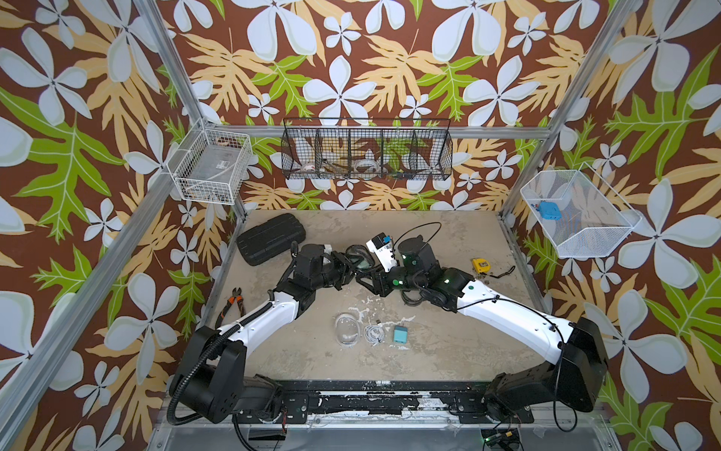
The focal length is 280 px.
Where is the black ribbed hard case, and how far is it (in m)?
(285, 230), 1.098 m
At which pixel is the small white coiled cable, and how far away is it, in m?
(375, 334), 0.891 m
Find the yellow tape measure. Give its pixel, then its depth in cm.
(481, 266), 103.1 cm
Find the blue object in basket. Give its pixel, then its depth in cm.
(548, 210), 87.2 cm
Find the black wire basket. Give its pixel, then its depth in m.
(319, 149), 0.985 m
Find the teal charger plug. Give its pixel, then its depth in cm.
(400, 334), 87.3 cm
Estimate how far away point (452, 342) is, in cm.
87.8
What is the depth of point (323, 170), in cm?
89.2
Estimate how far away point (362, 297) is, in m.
0.976
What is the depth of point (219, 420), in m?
0.429
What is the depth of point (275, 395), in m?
0.659
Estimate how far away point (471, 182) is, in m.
1.154
